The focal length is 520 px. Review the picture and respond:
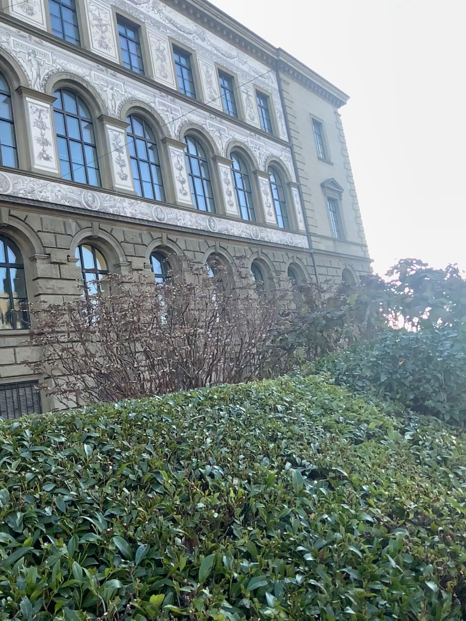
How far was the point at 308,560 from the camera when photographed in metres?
1.51

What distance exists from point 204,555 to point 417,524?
2.94ft

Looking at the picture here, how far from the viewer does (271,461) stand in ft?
6.84

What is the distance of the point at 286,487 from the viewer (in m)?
1.90

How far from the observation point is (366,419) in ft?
9.52

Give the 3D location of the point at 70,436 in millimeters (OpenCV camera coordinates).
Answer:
(-610, 502, 1946)

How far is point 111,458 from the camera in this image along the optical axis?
1.85 metres

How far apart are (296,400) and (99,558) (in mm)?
1750

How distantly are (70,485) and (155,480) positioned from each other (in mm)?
297

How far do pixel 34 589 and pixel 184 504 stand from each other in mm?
549

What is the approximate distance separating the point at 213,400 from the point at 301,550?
1.29 m

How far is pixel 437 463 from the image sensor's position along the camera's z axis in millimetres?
2537

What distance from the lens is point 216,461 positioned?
199 centimetres

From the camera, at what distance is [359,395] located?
3.40 metres

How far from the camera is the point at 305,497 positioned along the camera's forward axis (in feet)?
6.08

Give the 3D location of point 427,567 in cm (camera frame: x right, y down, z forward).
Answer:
(62, 83, 162)

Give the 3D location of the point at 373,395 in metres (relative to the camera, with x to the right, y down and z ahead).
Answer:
(0.96, 0.62, 3.47)
